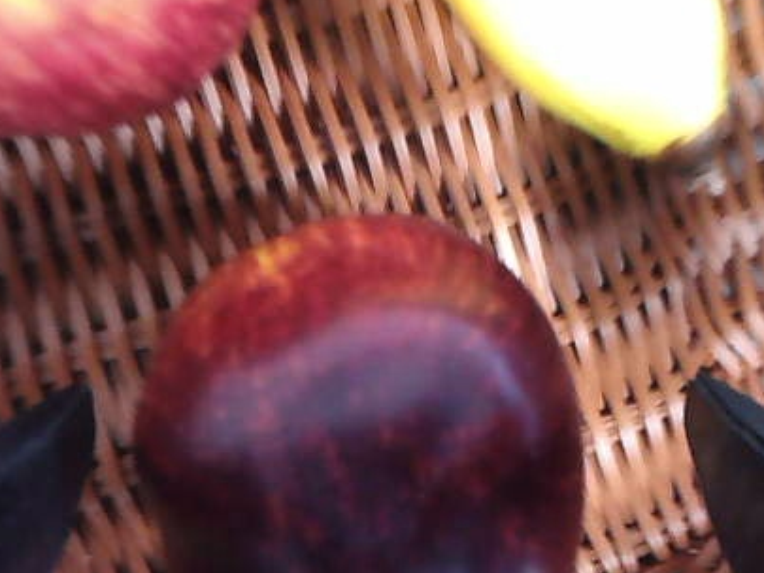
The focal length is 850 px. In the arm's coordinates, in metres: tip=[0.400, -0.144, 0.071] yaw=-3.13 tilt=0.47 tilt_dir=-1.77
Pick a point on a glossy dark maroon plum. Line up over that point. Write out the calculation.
Glossy dark maroon plum: pixel (363, 432)
Going straight down, the gripper lands at: (400, 402)
Gap right in the image: about -0.008 m
Gap up in the image: about 0.000 m
Image right, in the arm's axes = (cos(yaw), sin(yaw)) = (cos(-3.13), sin(-3.13)) = (-1.000, -0.012)
Image up, in the arm's axes = (-sin(yaw), cos(yaw)) = (0.012, -1.000)
Move = gap right * image right + gap up * image up = -0.008 * (-1.000, -0.012) + 0.000 * (0.012, -1.000) = (0.008, 0.000) m
Goal = tip + move = (0.400, -0.144) + (0.008, 0.000) = (0.408, -0.144) m
Length of the move = sqrt(0.008^2 + 0.000^2) = 0.008 m
Lined up to begin with (within 0.02 m)? 0.008 < 0.02, so yes
